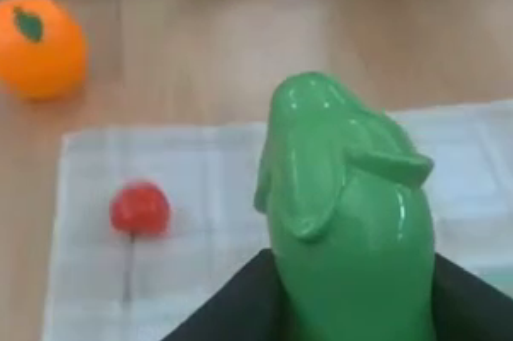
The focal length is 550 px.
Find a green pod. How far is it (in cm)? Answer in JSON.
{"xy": [343, 169], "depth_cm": 9.0}
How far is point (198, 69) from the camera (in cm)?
32.4
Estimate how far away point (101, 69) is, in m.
0.321
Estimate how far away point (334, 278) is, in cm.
8.6
